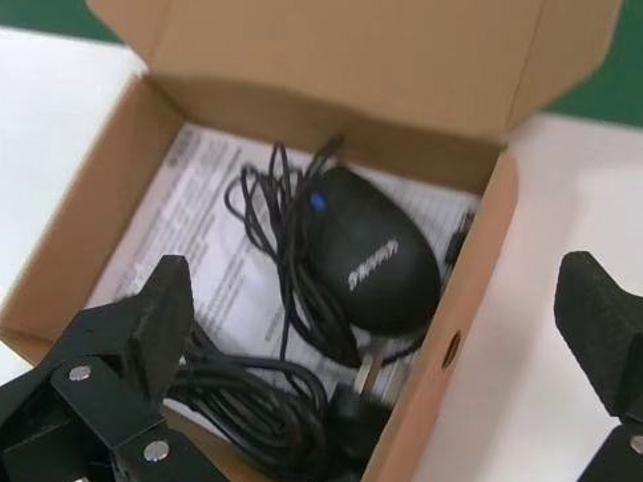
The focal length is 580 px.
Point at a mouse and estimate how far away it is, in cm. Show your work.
Pixel: (372, 259)
Edge pixels: (325, 286), (411, 221)
Size in the image = √((411 - 325)² + (286 - 221)²) = 108 px
True size ≈ 5.3 cm
Depth = focal length × true size / size in the image = 580 × 5.3 / 108 = 28.5 cm
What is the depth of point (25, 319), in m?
0.34
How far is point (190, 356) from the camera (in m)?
0.31
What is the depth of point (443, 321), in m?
0.24
